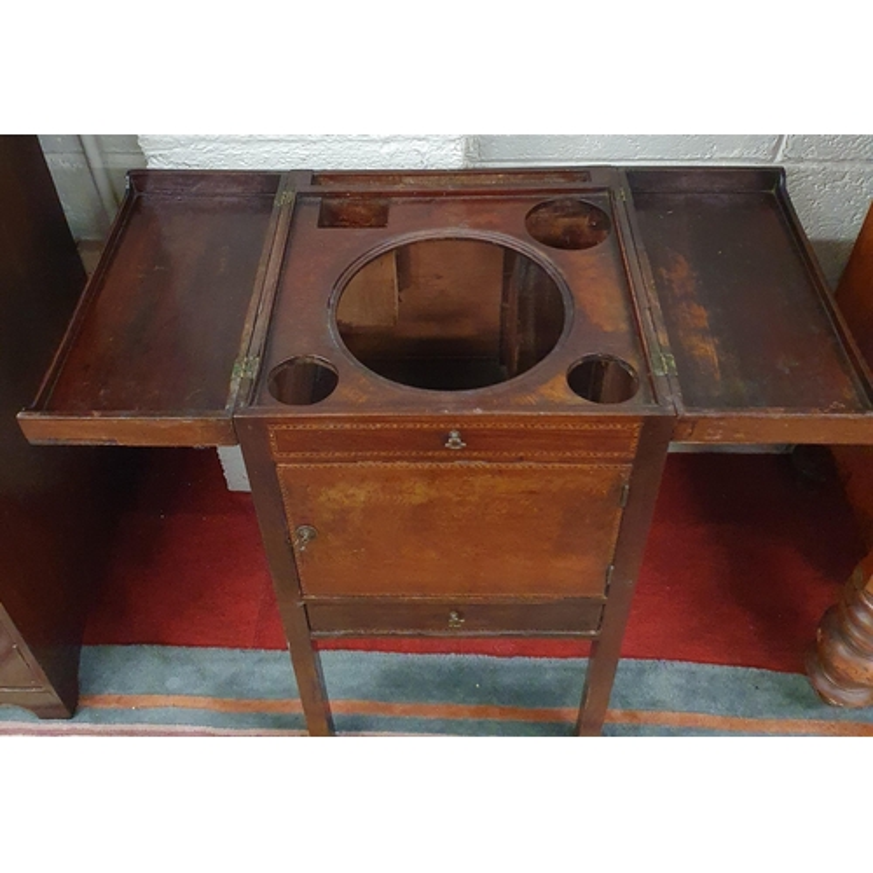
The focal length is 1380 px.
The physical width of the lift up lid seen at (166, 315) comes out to 0.22m.
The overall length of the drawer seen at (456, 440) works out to 0.39m.
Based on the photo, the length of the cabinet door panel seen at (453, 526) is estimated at 0.37m.
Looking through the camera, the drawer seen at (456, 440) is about 1.47m away.
